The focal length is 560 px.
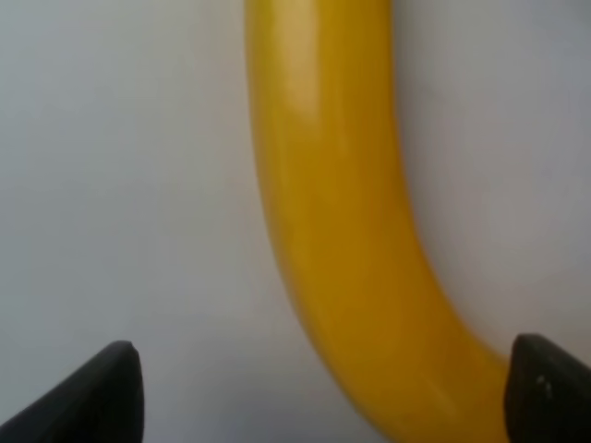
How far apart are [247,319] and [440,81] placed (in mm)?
93

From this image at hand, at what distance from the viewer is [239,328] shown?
17.3 centimetres

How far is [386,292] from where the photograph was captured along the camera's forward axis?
144 mm

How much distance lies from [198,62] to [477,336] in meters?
0.122

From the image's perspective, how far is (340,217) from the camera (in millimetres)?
140

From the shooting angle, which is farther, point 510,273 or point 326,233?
point 510,273

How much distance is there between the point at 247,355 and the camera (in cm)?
17.4

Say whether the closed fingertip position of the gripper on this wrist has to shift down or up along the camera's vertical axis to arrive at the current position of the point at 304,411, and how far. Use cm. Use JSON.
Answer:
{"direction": "down", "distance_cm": 2.9}

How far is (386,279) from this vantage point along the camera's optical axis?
14.4 cm

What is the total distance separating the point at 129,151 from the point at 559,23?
13.5cm

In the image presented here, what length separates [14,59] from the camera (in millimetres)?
156

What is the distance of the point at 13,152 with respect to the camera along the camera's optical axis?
159mm

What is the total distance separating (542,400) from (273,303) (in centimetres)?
8.7

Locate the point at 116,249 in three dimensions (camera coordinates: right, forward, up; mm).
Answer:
(-54, 166, -7)

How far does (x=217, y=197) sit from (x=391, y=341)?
0.066m

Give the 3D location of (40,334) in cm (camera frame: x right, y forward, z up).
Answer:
(-7.7, 16.6, -3.2)

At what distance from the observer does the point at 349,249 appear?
141 millimetres

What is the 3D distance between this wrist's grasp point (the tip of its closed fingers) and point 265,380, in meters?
0.057

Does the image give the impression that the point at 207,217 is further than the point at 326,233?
Yes

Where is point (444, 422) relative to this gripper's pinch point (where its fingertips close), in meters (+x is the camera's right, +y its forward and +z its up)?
(0.034, 0.022, -0.021)

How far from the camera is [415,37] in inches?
6.62

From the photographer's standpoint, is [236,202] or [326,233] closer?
[326,233]

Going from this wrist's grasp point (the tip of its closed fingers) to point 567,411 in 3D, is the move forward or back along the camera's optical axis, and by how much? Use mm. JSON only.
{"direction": "back", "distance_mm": 28}

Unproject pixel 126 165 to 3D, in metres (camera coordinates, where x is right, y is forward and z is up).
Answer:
(-0.050, 0.163, 0.017)
